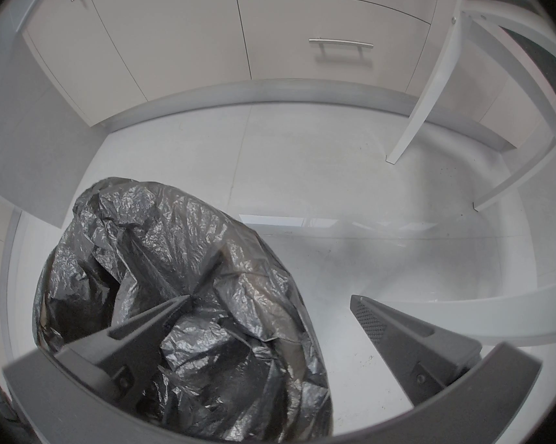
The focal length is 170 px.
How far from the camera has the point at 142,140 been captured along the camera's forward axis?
18.96 inches

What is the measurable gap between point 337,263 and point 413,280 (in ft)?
0.57

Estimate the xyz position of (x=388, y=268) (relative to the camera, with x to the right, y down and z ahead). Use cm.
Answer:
(21.9, 9.4, 29.5)

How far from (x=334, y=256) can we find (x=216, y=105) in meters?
0.63

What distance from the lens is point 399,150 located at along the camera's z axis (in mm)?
343

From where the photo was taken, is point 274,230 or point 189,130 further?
point 189,130

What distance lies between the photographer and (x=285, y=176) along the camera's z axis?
0.38 m

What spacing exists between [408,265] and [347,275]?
0.463 feet

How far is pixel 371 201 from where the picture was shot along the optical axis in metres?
0.35

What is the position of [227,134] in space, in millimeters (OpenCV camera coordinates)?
(-149, -263, 450)

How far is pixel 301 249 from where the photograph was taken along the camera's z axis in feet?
1.05

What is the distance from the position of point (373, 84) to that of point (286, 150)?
0.33 m

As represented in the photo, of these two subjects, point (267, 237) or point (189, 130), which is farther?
point (189, 130)

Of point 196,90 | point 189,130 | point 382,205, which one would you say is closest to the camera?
point 382,205

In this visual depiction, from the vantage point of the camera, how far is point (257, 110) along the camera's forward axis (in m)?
0.49

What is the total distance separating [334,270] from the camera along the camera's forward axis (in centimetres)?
30.2

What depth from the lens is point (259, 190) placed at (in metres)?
0.37

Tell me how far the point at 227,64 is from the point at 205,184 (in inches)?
13.33

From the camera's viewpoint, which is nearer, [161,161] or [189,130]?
[161,161]

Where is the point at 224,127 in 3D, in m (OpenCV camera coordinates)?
(-0.165, -0.293, 0.462)

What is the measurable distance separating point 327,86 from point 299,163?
0.28m

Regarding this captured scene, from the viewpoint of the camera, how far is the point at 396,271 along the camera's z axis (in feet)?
0.96

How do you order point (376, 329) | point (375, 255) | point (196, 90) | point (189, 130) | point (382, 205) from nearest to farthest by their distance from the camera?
1. point (376, 329)
2. point (375, 255)
3. point (382, 205)
4. point (196, 90)
5. point (189, 130)
